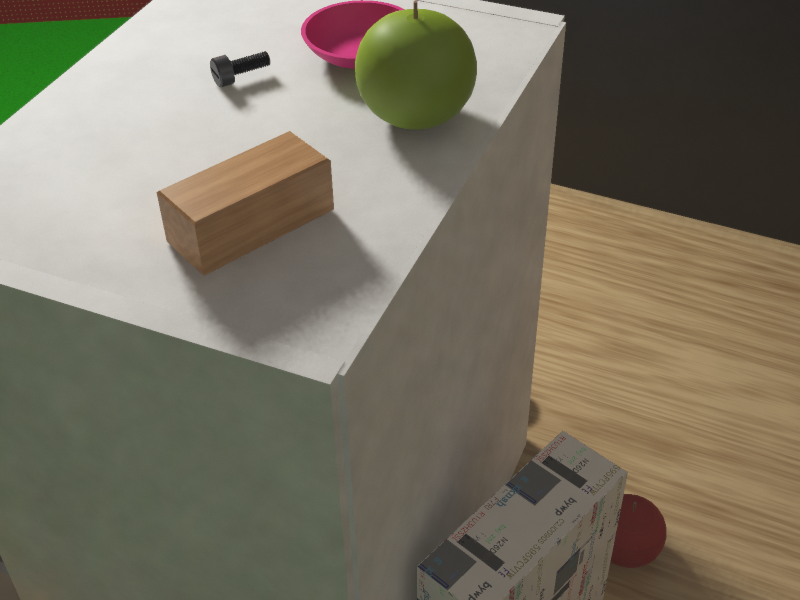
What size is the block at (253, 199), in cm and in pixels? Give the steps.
Physical size ≈ 9.6 cm
Endpoints: (166, 240), (330, 164)
Apparent size = √((330 - 166)² + (240 - 164)²) = 181 px
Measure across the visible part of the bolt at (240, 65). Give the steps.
Physical size ≈ 3.9 cm
Endpoints: (211, 73), (269, 59)
Apparent size = √((269 - 211)² + (73 - 59)²) = 60 px
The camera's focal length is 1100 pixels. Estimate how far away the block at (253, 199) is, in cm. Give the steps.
Depth = focal length × physical size / apparent size = 1100 × 9.6 / 181 = 58.3 cm
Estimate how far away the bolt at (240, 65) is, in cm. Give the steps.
Depth = focal length × physical size / apparent size = 1100 × 3.9 / 60 = 71.5 cm
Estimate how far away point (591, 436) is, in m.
1.074
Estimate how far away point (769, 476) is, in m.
1.035
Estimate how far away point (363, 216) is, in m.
0.606
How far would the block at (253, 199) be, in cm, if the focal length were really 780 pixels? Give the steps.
Depth = focal length × physical size / apparent size = 780 × 9.6 / 181 = 41.4 cm
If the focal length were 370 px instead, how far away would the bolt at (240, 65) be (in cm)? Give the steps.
Depth = focal length × physical size / apparent size = 370 × 3.9 / 60 = 24.1 cm
